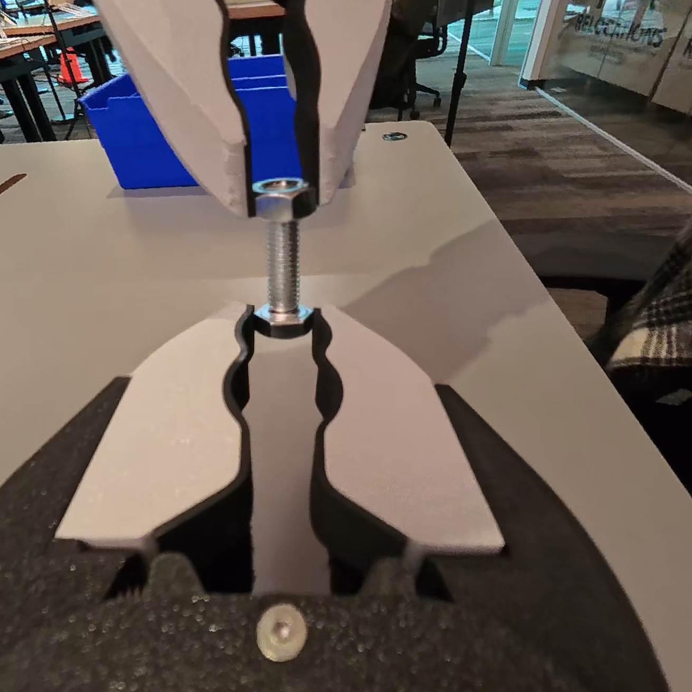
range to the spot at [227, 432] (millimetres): 79
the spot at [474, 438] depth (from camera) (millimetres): 86
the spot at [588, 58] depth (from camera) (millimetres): 3498
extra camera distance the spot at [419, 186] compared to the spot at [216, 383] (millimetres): 399
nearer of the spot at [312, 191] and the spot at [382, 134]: spot at [312, 191]
